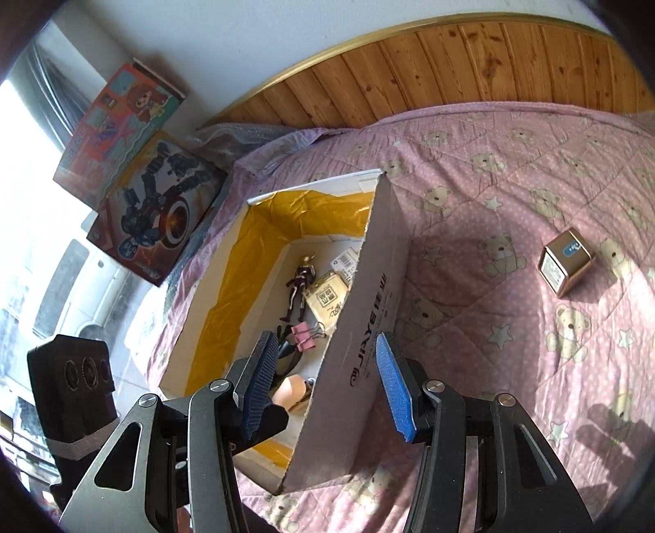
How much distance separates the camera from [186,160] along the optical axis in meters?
0.703

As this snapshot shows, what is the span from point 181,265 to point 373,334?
2.077 ft

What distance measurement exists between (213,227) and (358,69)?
568 millimetres

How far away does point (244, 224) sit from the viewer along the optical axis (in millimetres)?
371

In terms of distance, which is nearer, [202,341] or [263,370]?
[263,370]

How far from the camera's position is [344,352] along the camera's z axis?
0.179m

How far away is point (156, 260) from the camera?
0.673m

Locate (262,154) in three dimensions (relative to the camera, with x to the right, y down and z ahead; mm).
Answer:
(-182, -342, 669)

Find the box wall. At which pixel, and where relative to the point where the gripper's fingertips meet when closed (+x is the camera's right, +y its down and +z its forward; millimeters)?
[369, 329], offset (38, 13, 84)

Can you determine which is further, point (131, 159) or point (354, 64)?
point (131, 159)

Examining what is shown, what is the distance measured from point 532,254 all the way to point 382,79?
1.623 ft

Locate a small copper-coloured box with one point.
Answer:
[566, 266]

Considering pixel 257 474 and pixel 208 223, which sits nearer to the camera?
pixel 257 474

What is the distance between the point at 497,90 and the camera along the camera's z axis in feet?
1.116

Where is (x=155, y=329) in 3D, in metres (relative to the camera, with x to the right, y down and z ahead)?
(-0.468, 0.160, 0.576)

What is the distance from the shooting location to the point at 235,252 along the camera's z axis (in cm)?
35.9

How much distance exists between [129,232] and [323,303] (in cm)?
70.3

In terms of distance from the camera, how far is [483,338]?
21.8 cm

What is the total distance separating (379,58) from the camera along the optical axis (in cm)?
40.3
